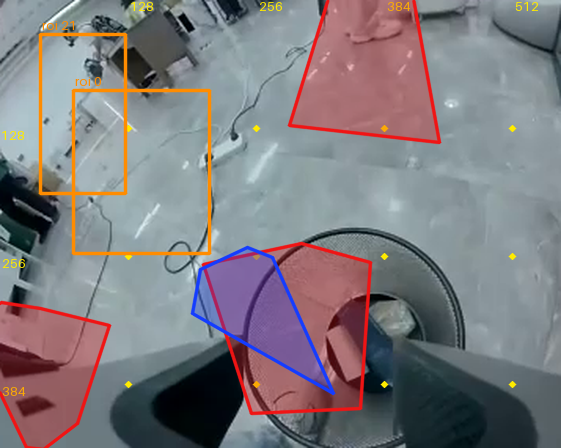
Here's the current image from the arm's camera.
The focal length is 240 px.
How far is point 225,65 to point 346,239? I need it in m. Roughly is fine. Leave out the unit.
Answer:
2.1
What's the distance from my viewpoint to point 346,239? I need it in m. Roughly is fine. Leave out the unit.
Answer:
0.3
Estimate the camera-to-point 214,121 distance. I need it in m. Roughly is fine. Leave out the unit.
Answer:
1.3
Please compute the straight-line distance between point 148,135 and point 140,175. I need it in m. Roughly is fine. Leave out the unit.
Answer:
0.6
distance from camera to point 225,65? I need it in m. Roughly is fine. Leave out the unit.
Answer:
1.8
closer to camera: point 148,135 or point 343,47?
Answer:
point 343,47
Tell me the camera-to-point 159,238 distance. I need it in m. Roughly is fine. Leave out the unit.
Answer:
0.9
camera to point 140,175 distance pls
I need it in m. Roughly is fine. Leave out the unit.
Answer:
1.4
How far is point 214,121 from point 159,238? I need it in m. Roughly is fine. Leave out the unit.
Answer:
0.7
